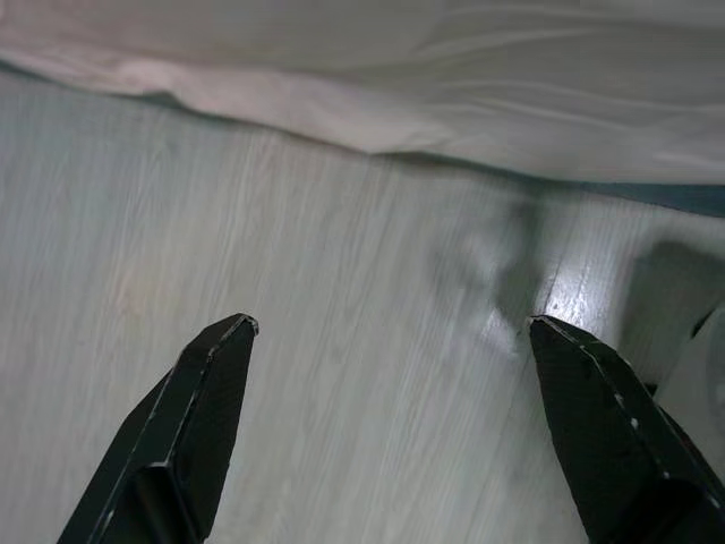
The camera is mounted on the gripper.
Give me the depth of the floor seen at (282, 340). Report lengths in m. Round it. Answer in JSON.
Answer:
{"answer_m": 0.58}
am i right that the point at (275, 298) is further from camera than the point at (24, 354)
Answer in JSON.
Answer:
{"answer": false}
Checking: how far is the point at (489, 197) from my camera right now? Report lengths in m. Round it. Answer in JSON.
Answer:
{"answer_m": 0.50}
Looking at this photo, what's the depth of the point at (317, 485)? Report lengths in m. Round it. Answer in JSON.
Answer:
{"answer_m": 0.55}
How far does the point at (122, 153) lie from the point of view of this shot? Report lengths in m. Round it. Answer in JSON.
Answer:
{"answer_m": 0.63}
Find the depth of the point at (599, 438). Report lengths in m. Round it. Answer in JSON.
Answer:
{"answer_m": 0.08}
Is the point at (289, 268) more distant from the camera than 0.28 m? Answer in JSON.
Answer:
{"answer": true}
